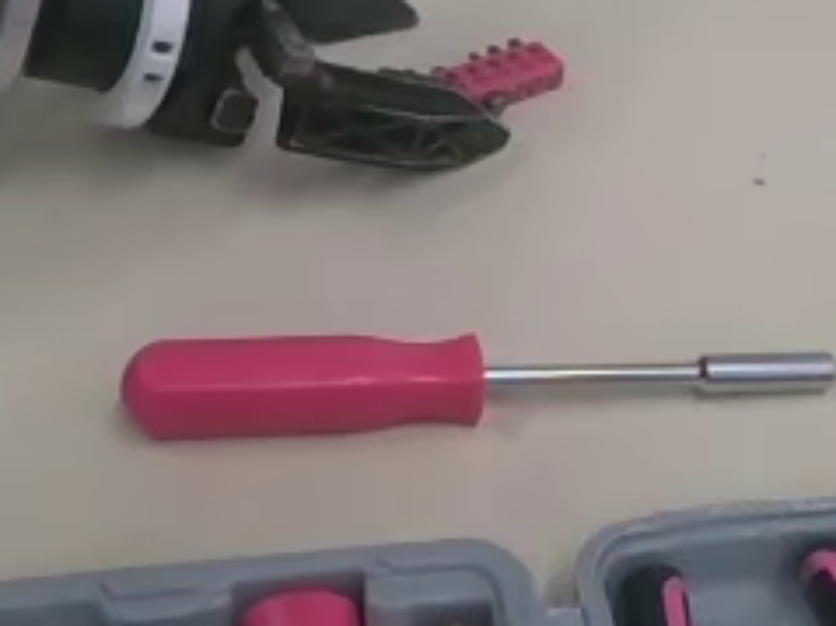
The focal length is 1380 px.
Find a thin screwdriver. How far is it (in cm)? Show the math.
Pixel: (260, 386)
Edge pixels: (123, 391), (833, 366)
Span in the image = √((833 - 123)² + (391 - 366)²) = 710 px
True span ≈ 16.9 cm
Distance = focal length × true span / span in the image = 1380 × 16.9 / 710 = 32.8 cm
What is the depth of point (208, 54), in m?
0.379
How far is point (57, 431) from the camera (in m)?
0.330
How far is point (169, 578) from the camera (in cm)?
28.0
